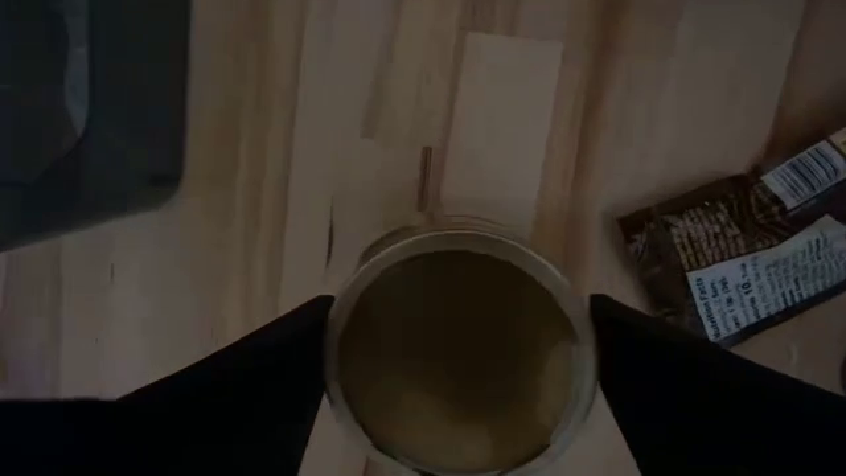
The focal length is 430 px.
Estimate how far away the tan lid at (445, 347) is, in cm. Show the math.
Real size ≈ 5.9 cm
Edges: (328, 319), (596, 384)
Size in pixels = √((596 - 328)² + (384 - 319)²) = 276 px
Distance from the camera = focal length · real size / size in pixels = 430 · 5.9 / 276 = 9.2 cm
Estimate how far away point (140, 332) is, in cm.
21.5
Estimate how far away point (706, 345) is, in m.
0.076
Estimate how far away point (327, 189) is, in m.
0.197
